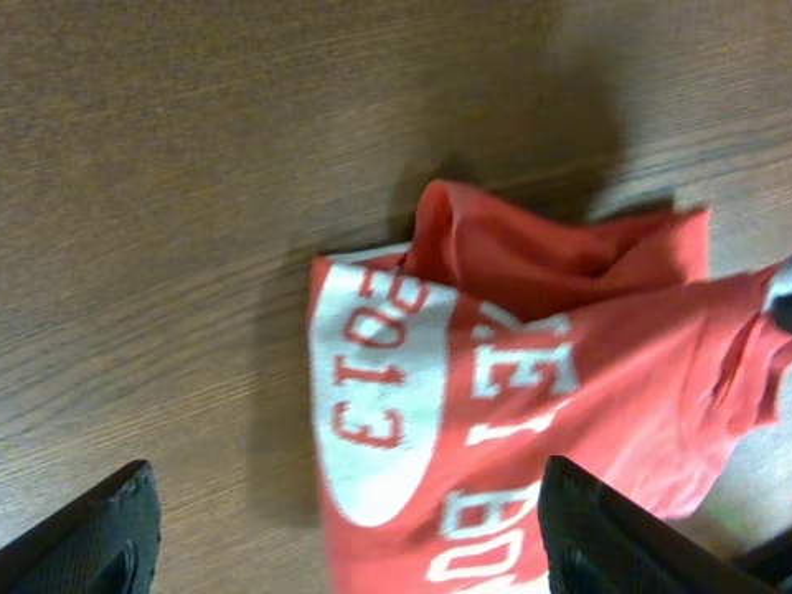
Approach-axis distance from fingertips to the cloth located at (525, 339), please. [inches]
4.7 inches.
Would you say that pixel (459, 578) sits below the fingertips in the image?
Yes.
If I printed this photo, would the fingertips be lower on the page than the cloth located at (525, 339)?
Yes.
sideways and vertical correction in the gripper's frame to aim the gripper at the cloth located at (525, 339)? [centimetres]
Right 7.1 centimetres and down 4.0 centimetres.
